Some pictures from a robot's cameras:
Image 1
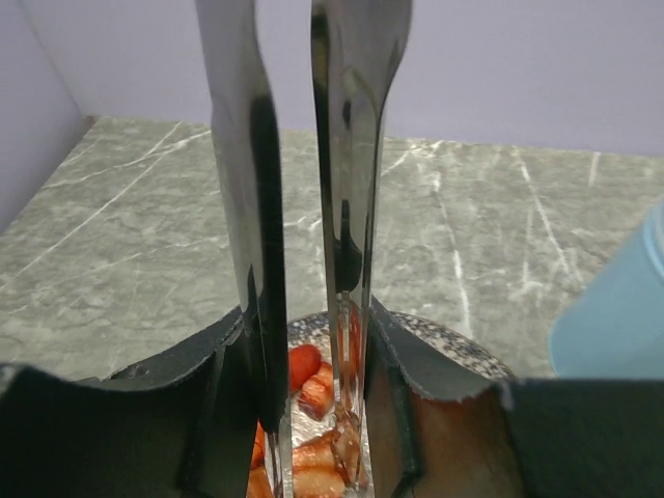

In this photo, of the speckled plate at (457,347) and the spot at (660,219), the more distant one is the speckled plate at (457,347).
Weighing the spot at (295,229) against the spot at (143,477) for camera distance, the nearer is the spot at (143,477).
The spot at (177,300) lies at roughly 14.3 inches from the camera.
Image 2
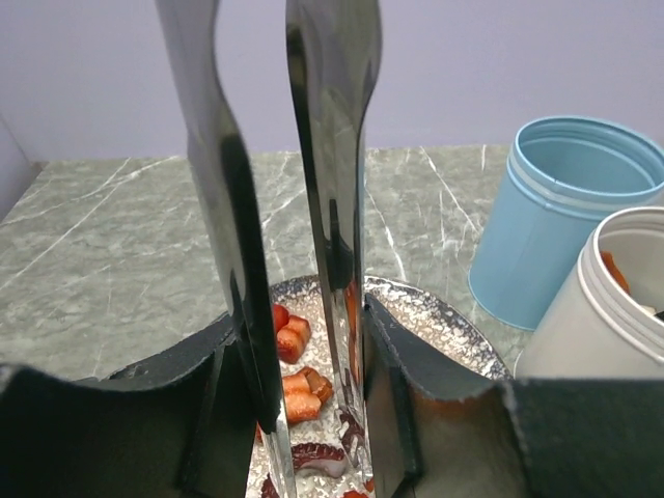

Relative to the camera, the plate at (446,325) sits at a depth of 13.9 inches.
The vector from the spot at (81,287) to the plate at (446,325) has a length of 14.2 inches.
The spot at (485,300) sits 15.0 inches from the camera.
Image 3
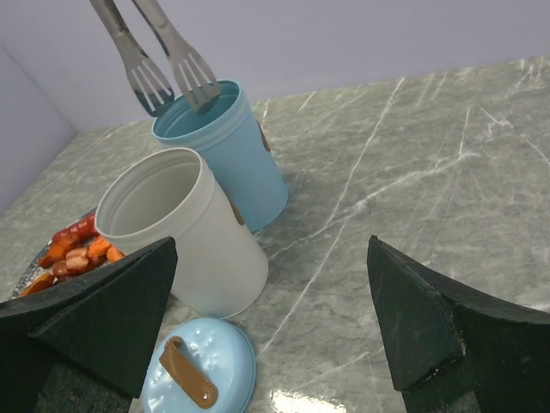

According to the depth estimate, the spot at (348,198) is 16.3 inches from the camera.
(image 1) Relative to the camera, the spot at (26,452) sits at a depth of 1.4 inches.
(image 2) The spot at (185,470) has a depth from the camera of 2.7 inches.
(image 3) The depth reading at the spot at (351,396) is 10.7 inches.
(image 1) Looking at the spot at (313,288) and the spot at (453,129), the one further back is the spot at (453,129).
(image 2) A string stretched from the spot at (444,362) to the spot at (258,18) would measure 19.6 inches.
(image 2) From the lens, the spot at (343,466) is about 11.0 inches away.
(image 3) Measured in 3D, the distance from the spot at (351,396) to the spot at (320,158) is 11.9 inches.
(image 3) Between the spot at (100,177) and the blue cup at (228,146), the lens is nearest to the blue cup at (228,146).
